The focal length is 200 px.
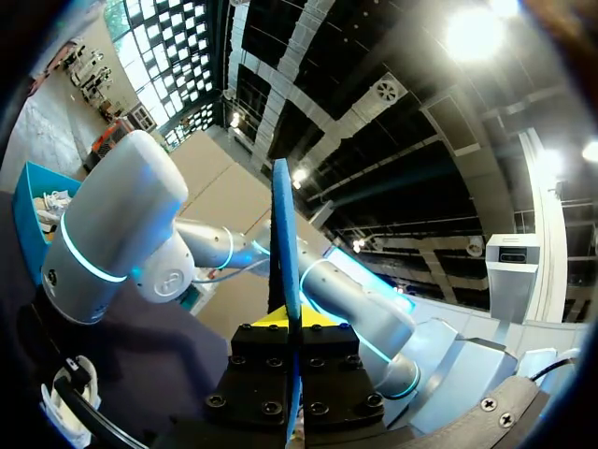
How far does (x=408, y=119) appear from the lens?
12.698ft

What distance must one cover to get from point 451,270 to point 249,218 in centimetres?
740.3

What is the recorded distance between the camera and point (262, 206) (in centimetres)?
225.5

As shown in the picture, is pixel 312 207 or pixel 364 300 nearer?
pixel 364 300

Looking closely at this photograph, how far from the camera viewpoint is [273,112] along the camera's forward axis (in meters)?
6.14

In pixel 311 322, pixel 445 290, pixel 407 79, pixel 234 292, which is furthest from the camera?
pixel 445 290

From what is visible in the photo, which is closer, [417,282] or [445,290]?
[445,290]

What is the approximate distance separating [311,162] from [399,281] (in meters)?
6.43

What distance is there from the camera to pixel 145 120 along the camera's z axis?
2.17 meters

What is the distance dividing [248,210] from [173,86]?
6.76 m

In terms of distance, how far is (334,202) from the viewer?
7676mm

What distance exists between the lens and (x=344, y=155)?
6.08m

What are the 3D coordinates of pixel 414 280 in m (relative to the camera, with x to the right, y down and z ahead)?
(5.068, 2.202, 7.287)

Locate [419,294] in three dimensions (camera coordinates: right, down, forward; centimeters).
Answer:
(539.0, 287.2, 721.9)

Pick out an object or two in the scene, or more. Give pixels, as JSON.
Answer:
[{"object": "insole", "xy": [285, 243]}]

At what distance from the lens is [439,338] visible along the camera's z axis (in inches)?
14.99

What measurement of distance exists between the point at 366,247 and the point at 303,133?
18.093ft

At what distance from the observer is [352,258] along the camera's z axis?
1.92 metres
